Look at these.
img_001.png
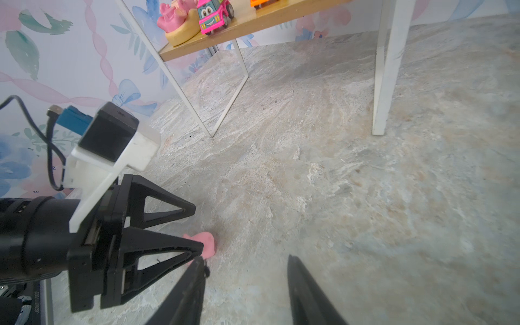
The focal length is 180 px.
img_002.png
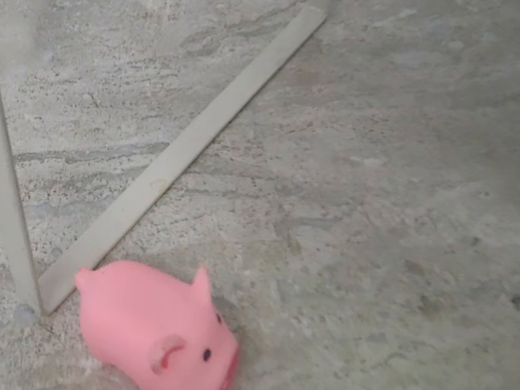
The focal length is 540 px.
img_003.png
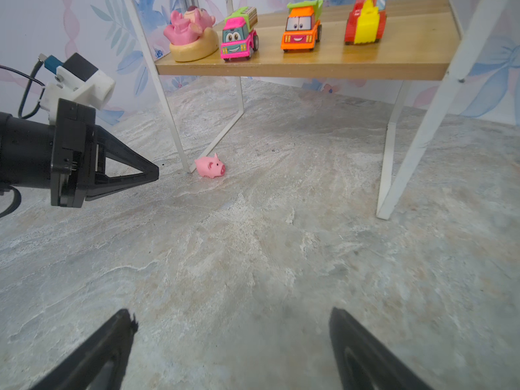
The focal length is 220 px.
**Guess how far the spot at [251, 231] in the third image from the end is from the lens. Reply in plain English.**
In camera coordinates, the spot at [251, 231] in the third image from the end has a depth of 22.7 cm.

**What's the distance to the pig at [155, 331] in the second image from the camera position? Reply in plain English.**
The pig at [155, 331] in the second image lies at roughly 14.4 cm from the camera.

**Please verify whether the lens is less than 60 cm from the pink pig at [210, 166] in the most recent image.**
Yes

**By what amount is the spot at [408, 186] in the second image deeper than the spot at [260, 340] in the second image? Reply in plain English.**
The camera's distance to the spot at [408, 186] in the second image is greater than its distance to the spot at [260, 340] in the second image by 5.1 cm.

